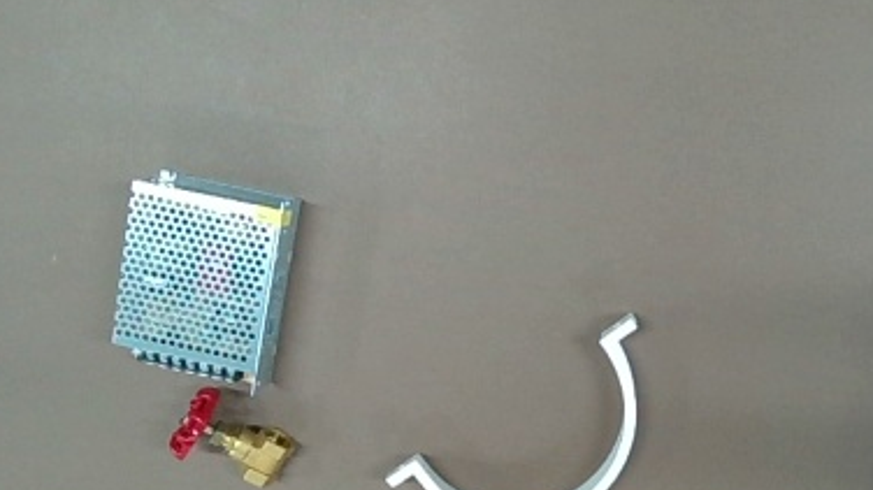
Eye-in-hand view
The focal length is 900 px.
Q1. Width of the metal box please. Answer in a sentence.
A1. The metal box measures 105 mm across.

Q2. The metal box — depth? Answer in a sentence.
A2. In camera coordinates, the metal box has a depth of 575 mm.

